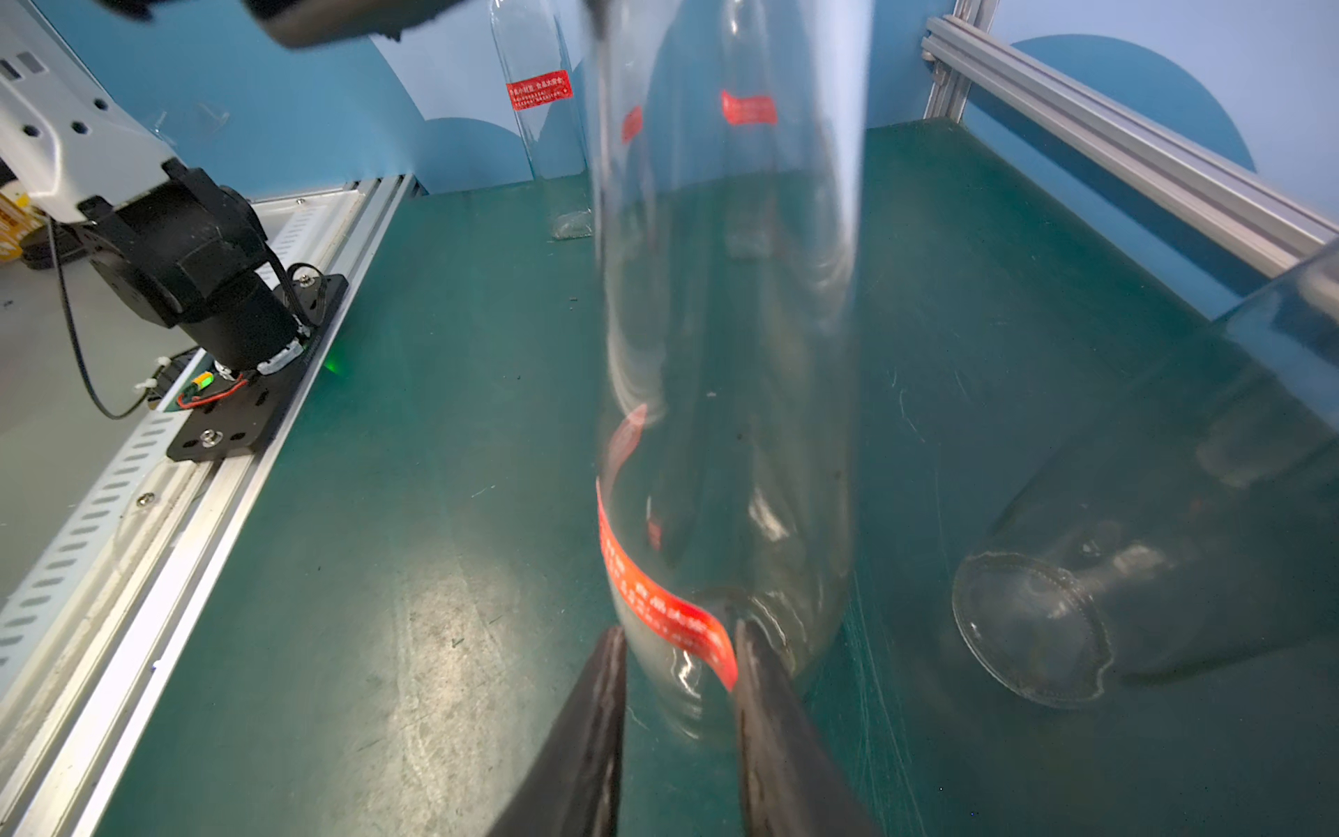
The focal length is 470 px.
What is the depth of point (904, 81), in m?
0.592
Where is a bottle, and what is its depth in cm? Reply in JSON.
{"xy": [527, 33], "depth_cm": 37.8}
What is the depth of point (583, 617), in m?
0.269
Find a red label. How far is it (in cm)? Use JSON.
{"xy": [546, 88], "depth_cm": 40.5}
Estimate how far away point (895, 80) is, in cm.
58.9
